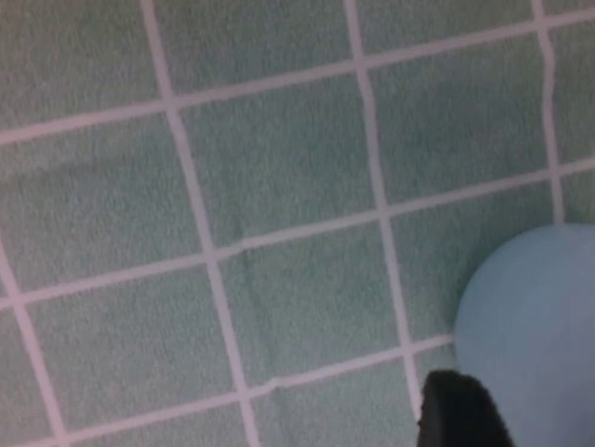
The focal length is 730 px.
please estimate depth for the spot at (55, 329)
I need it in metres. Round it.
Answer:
approx. 0.22 m
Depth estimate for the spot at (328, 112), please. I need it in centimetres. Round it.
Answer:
approx. 22 cm
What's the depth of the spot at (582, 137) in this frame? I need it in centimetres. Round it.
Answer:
approx. 22 cm
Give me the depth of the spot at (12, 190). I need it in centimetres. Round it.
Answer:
approx. 22 cm
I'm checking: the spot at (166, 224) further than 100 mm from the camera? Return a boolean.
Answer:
true
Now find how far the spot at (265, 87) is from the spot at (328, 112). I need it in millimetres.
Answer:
approx. 20 mm
